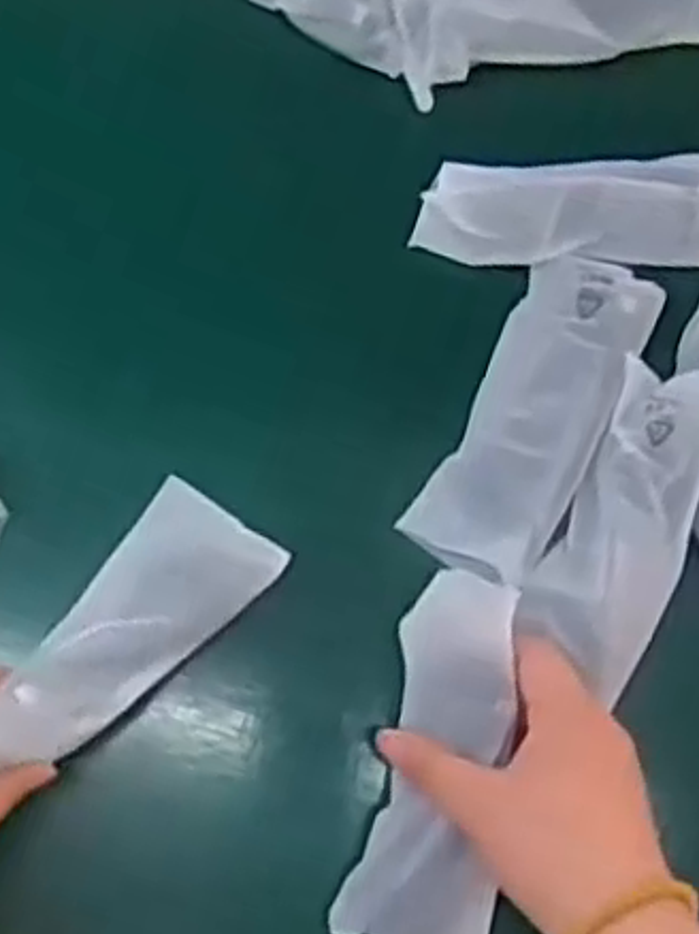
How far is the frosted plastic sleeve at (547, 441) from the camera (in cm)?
52.8
